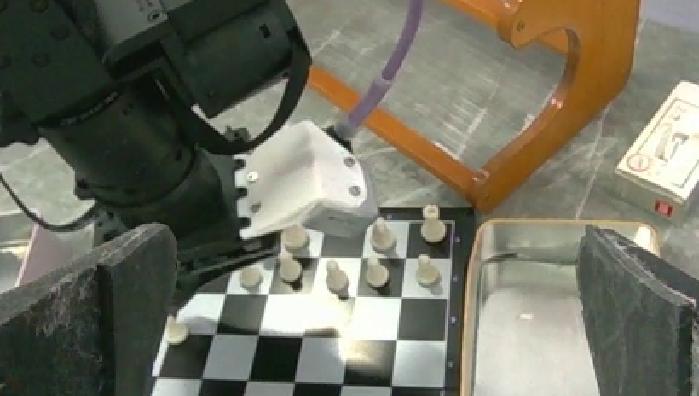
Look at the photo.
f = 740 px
- How far back from the lens is point column 607, row 139?
[1] 580 mm
[2] 1112 mm
[3] 2134 mm
[4] 302 mm
- [1] 580 mm
- Give me the range from the camera to point column 5, row 140.
[1] 573 mm
[2] 339 mm
- [2] 339 mm
- Of point column 34, row 193 and point column 587, row 53, which has the smaller depth?
[1] point column 587, row 53
[2] point column 34, row 193
- [1] point column 587, row 53
- the depth at point column 660, row 304?
[1] 162 mm
[2] 99 mm
- [2] 99 mm
- Distance of point column 648, row 57 from the lens?
[1] 210 mm
[2] 627 mm
[3] 363 mm
- [2] 627 mm
- Could you work out the distance between point column 660, row 304 and point column 607, row 139?
[1] 296 mm
[2] 513 mm
- [2] 513 mm
